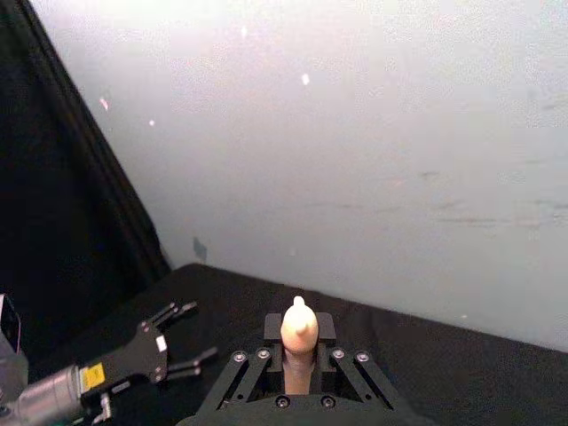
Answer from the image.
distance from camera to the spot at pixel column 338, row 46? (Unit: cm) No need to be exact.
Approximately 39 cm
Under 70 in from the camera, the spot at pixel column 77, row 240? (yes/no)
Yes
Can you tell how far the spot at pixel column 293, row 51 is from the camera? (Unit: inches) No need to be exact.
Approximately 17 in
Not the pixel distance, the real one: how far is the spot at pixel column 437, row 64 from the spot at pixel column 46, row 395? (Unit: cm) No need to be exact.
Approximately 52 cm
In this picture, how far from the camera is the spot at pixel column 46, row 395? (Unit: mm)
Approximately 358 mm
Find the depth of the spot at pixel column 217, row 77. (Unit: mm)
Approximately 543 mm
